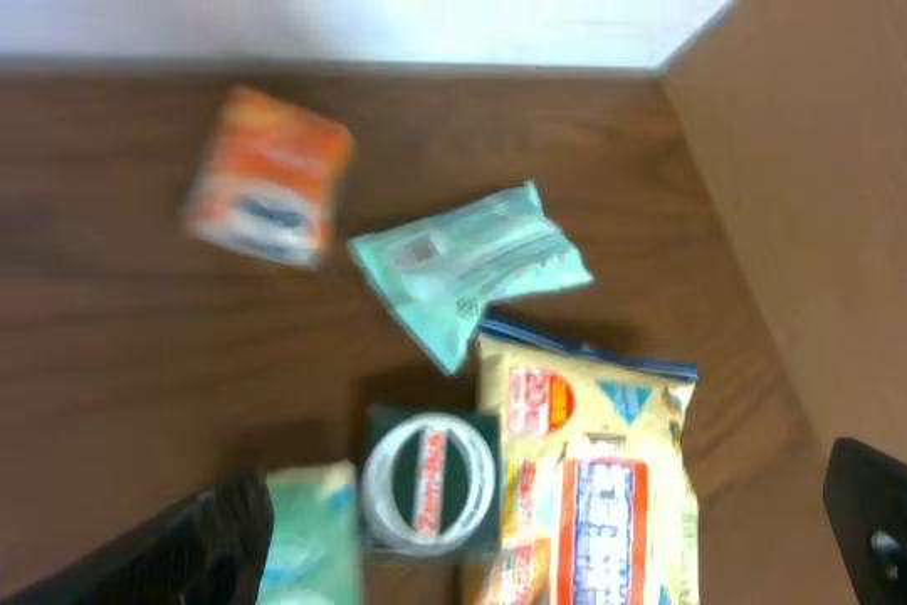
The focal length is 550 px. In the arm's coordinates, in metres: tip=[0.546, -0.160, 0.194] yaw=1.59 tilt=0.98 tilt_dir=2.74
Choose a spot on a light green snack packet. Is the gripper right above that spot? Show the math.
Light green snack packet: at (313, 557)
Going straight down, the gripper lands at: (327, 526)
Error right in the picture ≈ -0.003 m
Error up in the picture ≈ -0.012 m
Picture right, in the arm's axes = (cos(yaw), sin(yaw)) = (cos(1.59), sin(1.59)) = (-0.019, 1.000)
Picture up, in the arm's axes = (-sin(yaw), cos(yaw)) = (-1.000, -0.019)
Move = error right × picture right + error up × picture up = -0.003 × (-0.019, 1.000) + (-0.012) × (-1.000, -0.019) = (0.012, -0.003) m
New position = tip + move = (0.546, -0.160) + (0.012, -0.003) = (0.558, -0.163) m
Distance to move = √(0.012² + (-0.003)²) = 0.012 m
Lined up (within 0.02 m)? 0.012 < 0.02, so yes
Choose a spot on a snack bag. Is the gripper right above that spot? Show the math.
Snack bag: at (279, 152)
Going straight down, the gripper lands at: (327, 526)
Error right in the picture ≈ -0.050 m
Error up in the picture ≈ 0.165 m
Picture right, in the arm's axes = (cos(yaw), sin(yaw)) = (cos(1.59), sin(1.59)) = (-0.019, 1.000)
Picture up, in the arm's axes = (-sin(yaw), cos(yaw)) = (-1.000, -0.019)
Move = error right × picture right + error up × picture up = -0.050 × (-0.019, 1.000) + 0.165 × (-1.000, -0.019) = (-0.164, -0.053) m
New position = tip + move = (0.546, -0.160) + (-0.164, -0.053) = (0.382, -0.213) m
Distance to move = √((-0.164)² + (-0.053)²) = 0.172 m
Lined up (within 0.02 m)? 0.172 ≥ 0.02, so no
